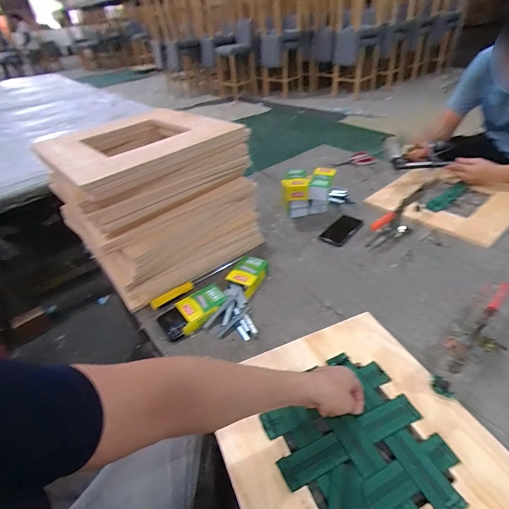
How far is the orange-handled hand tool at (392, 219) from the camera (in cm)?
97.3
